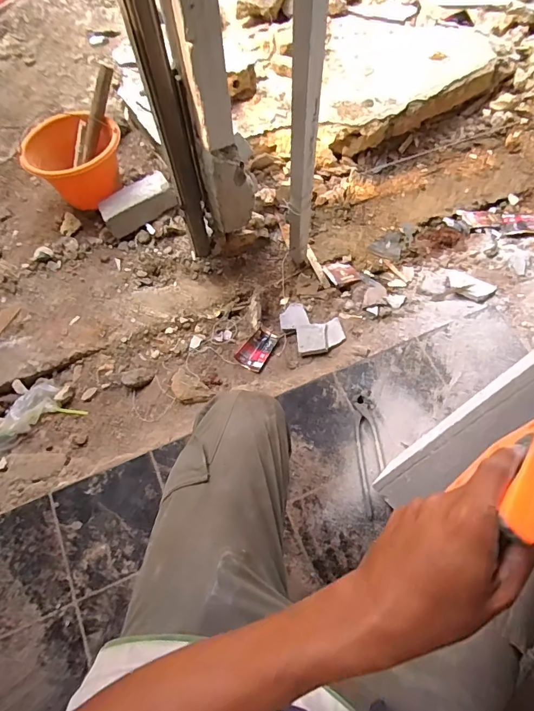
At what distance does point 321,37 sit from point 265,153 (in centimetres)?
58.3

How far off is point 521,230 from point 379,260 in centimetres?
37.6

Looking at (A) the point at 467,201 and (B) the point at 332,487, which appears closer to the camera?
(B) the point at 332,487

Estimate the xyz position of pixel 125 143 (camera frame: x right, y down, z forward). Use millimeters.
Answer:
(-441, -661, 1300)

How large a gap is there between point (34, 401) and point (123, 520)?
1.343 feet

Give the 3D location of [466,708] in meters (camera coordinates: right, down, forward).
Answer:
(0.202, 0.358, 0.423)

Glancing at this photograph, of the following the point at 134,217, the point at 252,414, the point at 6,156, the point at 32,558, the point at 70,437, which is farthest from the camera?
the point at 6,156

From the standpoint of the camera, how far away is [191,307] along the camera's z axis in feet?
3.569

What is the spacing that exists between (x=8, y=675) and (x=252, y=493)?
570 millimetres

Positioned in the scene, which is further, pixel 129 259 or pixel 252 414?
pixel 129 259

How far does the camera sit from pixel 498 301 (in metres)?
0.967

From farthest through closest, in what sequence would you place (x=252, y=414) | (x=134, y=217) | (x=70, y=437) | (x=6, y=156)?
(x=6, y=156) → (x=134, y=217) → (x=70, y=437) → (x=252, y=414)

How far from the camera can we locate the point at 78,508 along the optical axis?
0.777 meters

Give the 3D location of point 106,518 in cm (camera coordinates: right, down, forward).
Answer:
(-29.7, 30.2, 77.2)

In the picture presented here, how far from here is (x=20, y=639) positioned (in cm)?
70.6

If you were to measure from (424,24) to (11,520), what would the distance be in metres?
1.736

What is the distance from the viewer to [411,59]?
122.0cm

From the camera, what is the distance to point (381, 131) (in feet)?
3.725

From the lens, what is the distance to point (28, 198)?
1.211 metres

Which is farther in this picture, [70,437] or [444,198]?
[444,198]

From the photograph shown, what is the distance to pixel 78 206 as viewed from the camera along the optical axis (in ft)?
3.863

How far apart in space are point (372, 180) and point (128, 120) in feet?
2.579

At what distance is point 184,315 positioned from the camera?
1075 millimetres
